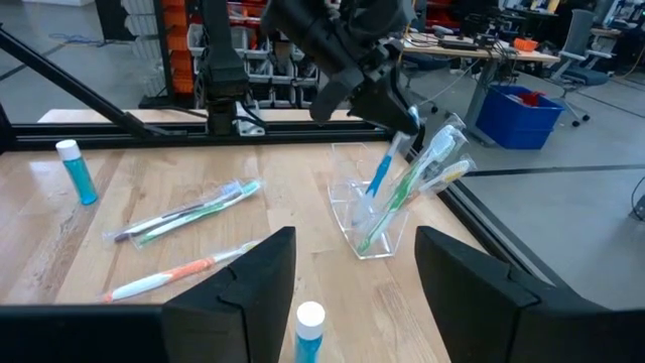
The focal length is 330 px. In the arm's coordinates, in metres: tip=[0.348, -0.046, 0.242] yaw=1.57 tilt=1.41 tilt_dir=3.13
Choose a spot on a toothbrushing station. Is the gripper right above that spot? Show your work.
Toothbrushing station: at (375, 214)
Going straight down, the gripper lands: below the picture
Offset right in the picture ≈ 0.067 m
Offset up in the picture ≈ 0.253 m
Picture right, in the arm's axes = (cos(yaw), sin(yaw)) = (cos(1.57), sin(1.57)) = (0.001, 1.000)
Picture up, in the arm's axes = (-sin(yaw), cos(yaw)) = (-1.000, 0.001)
Move = offset right · picture right + offset up · picture up = 0.067 · (0.001, 1.000) + 0.253 · (-1.000, 0.001) = (-0.253, 0.067) m
Target = tip + move = (0.348, -0.046) + (-0.253, 0.067) = (0.095, 0.021) m
Distance to move = √((-0.253)² + 0.067²) = 0.262 m
Lined up (within 0.02 m)? 0.262 ≥ 0.02, so no
